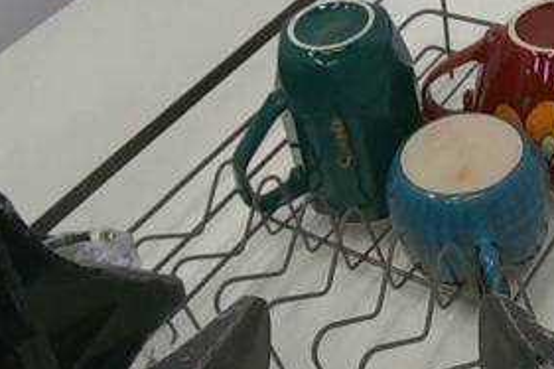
Question: If this photo were flipped top to bottom, would the dark-blue cup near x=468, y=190 appear to the right or left of the teal mug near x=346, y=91? Return JSON.
Answer: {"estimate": "right"}

Question: If an outpainting tool extended the scene outward past the dark-blue cup, away from the teal mug, which border would grow, left or right? Return JSON.
Answer: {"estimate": "right"}

